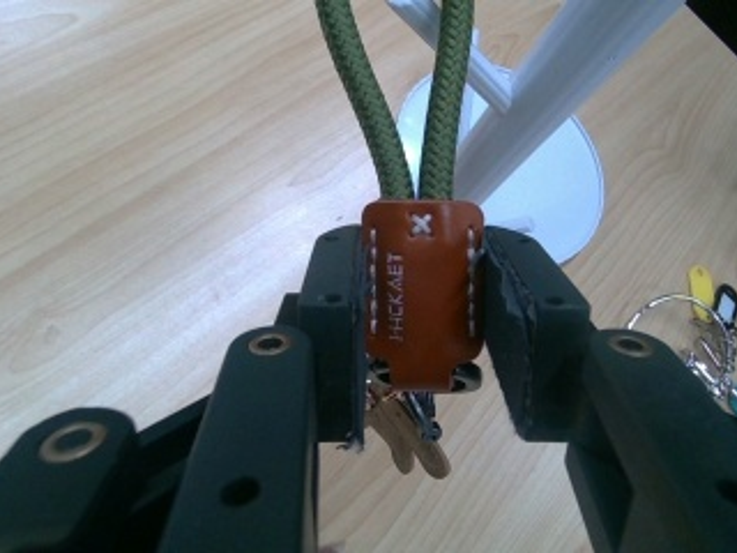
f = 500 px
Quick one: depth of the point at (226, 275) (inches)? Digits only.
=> 11.6
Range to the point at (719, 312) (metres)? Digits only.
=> 0.375
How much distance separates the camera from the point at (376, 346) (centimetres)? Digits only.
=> 10.0
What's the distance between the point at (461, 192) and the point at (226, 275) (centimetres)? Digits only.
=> 17.0
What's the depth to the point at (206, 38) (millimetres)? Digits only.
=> 339
